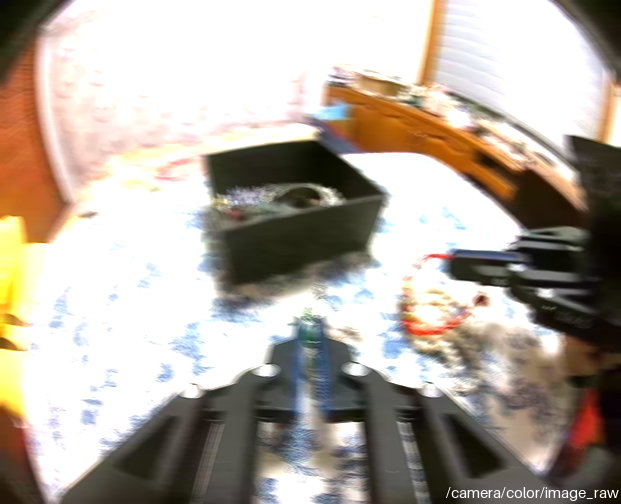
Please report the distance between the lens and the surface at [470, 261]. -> 5.0 inches
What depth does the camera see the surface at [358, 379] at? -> 2.9 inches
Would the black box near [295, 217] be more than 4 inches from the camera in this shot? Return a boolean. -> true
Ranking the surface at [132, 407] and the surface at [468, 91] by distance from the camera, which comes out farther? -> the surface at [468, 91]
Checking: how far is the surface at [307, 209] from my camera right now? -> 5.8 inches
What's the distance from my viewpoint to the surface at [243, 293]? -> 6.7 inches
